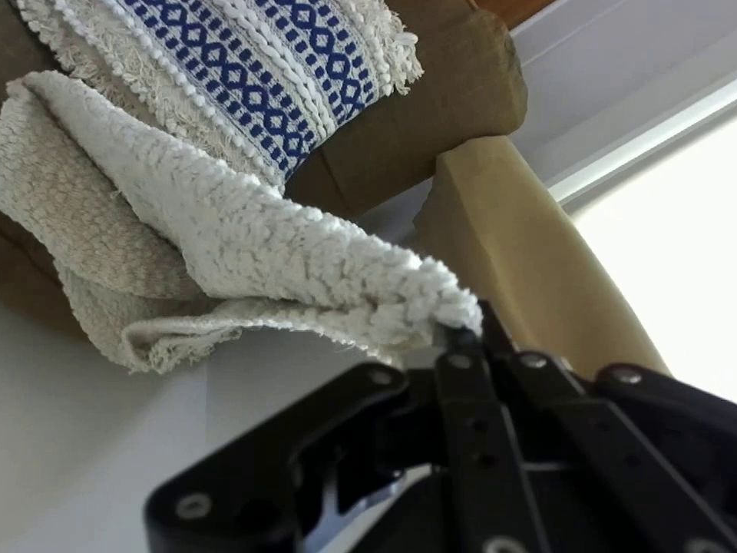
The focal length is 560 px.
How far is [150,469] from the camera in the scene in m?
1.115

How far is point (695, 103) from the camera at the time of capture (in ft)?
3.421

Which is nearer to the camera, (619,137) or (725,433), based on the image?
(725,433)

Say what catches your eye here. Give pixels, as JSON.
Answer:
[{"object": "white throw blanket", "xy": [261, 238]}]

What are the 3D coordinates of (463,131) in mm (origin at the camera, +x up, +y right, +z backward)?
(254, 165, -991)

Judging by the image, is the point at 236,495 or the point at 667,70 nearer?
the point at 236,495

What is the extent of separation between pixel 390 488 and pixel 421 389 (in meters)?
0.023

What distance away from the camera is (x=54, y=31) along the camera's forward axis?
801 millimetres

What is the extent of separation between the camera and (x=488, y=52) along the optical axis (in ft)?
3.078

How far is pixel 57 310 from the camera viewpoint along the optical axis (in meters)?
0.902

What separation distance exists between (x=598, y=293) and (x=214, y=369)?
3.303 ft

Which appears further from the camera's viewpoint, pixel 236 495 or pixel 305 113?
pixel 305 113

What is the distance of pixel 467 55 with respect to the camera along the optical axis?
0.936 metres

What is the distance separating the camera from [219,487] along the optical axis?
0.088m

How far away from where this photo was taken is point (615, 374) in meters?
0.123

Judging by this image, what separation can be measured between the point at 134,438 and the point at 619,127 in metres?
1.141

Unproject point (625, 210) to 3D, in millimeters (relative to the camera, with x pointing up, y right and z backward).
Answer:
(123, 475, -1055)

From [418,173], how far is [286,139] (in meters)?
0.287
